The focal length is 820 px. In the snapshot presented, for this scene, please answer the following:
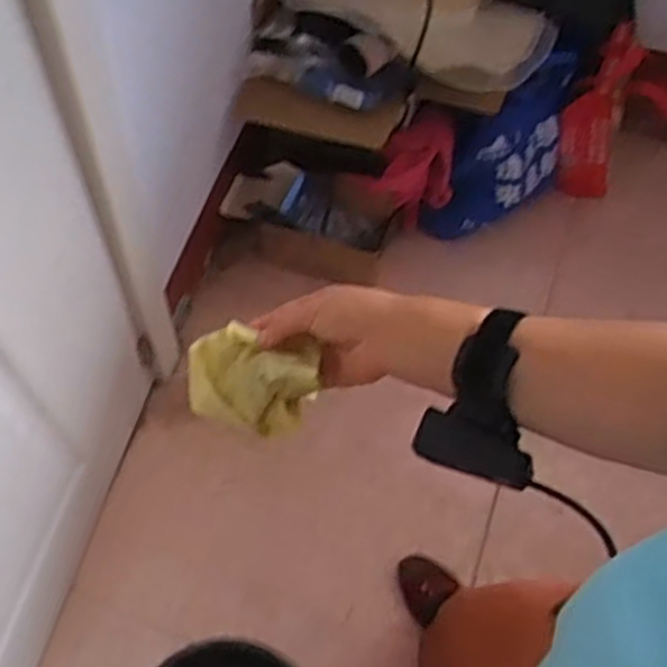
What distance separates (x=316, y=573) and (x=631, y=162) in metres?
0.926

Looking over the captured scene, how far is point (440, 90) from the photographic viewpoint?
1.292m

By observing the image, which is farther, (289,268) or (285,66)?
(289,268)

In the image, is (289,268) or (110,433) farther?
(289,268)

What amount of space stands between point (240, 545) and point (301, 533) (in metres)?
0.105

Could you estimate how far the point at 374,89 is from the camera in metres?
1.295

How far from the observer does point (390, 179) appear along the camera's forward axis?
4.756ft

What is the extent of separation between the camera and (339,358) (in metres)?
0.599

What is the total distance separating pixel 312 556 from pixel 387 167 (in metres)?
0.671

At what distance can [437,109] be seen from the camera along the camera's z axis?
1.322 meters

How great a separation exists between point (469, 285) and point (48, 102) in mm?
1144

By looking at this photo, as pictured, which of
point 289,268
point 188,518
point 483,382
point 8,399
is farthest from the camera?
point 289,268

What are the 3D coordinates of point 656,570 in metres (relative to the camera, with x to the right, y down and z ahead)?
(0.115, 0.086, 0.330)

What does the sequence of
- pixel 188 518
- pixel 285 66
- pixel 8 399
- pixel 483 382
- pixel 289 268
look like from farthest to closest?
1. pixel 289 268
2. pixel 188 518
3. pixel 285 66
4. pixel 8 399
5. pixel 483 382

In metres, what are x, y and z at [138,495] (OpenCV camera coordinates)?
(-0.339, 0.280, 1.403)

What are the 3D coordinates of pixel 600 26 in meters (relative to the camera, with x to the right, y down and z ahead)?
(0.419, -0.495, 1.376)

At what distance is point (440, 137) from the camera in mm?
1369

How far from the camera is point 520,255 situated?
168.3cm

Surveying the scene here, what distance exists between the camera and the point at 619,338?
0.492 meters

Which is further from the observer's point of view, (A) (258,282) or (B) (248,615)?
(A) (258,282)

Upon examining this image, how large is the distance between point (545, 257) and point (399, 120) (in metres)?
0.529

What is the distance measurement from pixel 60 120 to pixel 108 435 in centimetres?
70.2

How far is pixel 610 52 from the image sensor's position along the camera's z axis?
1.395 metres
